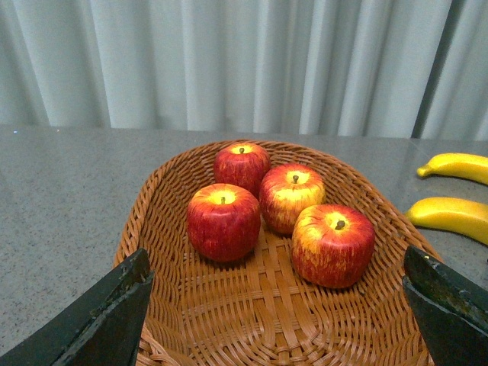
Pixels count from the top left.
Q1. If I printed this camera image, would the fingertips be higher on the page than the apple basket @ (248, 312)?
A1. yes

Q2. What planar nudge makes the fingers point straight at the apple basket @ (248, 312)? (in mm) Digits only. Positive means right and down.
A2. -5, 142

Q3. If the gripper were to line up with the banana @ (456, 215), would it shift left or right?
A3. right

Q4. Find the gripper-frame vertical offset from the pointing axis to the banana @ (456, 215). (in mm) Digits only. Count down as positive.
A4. 134

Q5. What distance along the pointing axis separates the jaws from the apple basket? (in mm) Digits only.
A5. 86

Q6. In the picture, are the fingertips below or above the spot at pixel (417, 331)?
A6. above

